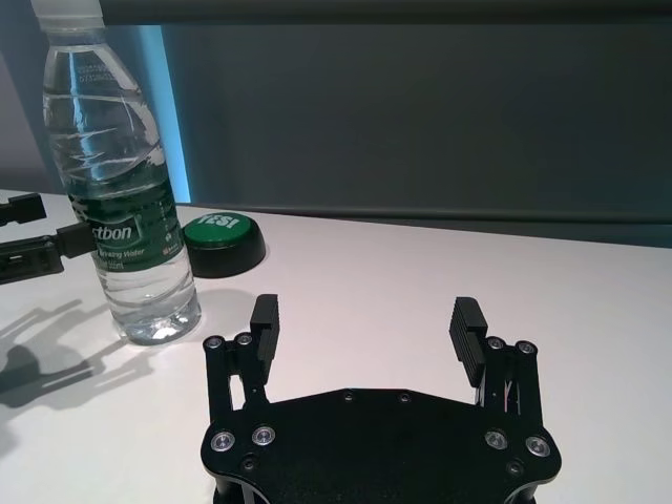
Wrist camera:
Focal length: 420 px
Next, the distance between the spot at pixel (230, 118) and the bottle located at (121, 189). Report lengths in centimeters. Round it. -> 58 centimeters
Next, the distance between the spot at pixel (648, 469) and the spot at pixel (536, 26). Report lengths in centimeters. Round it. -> 61 centimeters
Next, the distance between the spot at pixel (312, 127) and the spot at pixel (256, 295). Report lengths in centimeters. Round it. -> 48 centimeters
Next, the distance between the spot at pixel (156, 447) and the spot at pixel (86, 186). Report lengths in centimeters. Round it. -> 16 centimeters
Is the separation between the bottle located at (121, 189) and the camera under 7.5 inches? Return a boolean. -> false
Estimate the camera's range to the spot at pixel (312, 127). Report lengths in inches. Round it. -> 30 inches
